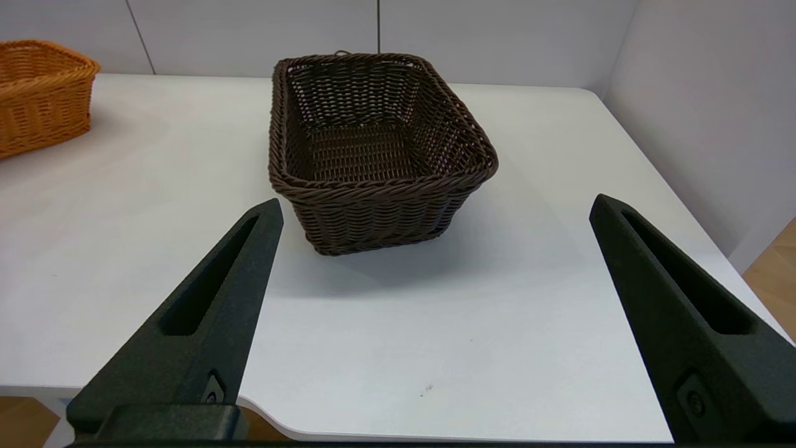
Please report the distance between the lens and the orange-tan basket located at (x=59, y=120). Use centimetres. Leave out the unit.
53.5

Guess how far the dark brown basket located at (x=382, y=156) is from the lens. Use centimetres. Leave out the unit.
52.0

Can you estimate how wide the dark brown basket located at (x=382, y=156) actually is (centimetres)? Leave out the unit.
19.9

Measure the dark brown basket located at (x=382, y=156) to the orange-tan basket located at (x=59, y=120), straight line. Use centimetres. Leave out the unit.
43.9

